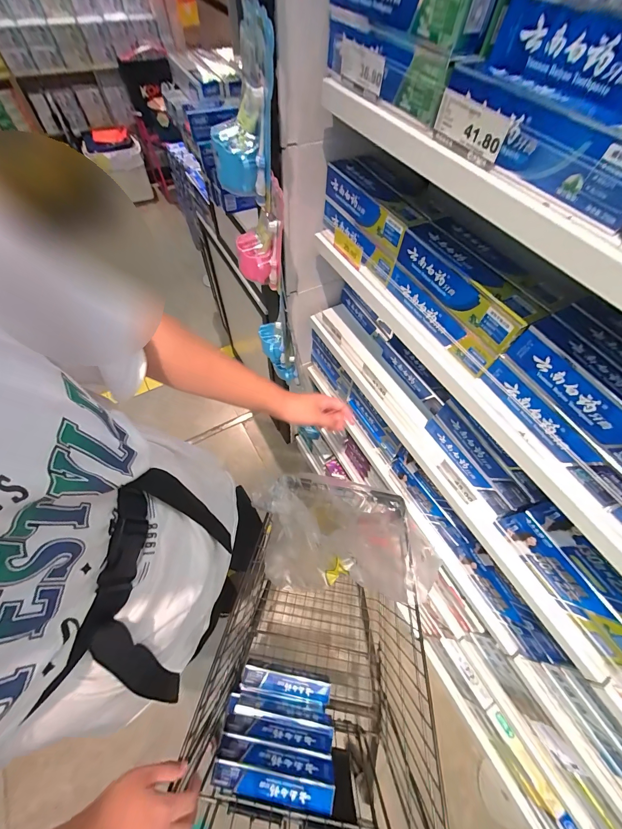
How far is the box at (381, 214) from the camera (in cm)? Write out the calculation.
Opposite edges: (329, 163), (404, 233)
Actual size ≈ 18.1 cm
Size in the image = √((404 − 329)² + (233 − 163)²) = 103 px
Focal length ≈ 310 px
Depth = focal length × actual size / size in the image = 310 × 18.1 / 103 = 54.5 cm
